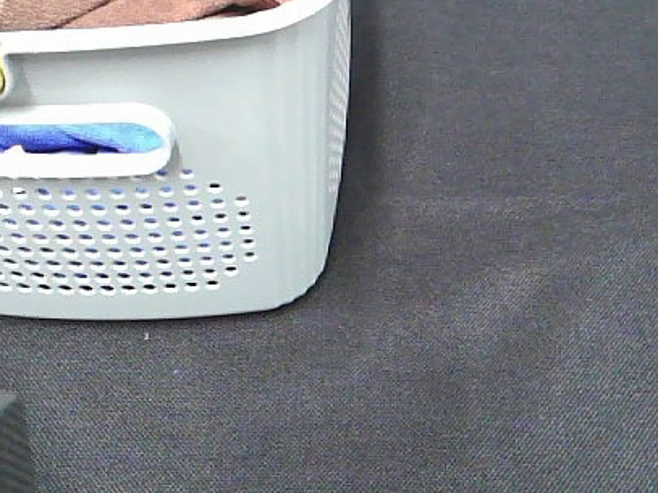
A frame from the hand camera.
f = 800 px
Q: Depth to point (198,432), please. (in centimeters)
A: 38.7cm
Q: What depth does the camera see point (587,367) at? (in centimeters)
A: 40.3cm
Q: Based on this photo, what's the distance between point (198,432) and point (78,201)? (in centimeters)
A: 12.5cm
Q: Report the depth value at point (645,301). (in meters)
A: 0.428m
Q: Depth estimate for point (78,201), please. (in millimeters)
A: 343mm
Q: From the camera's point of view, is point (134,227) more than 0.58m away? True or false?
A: False
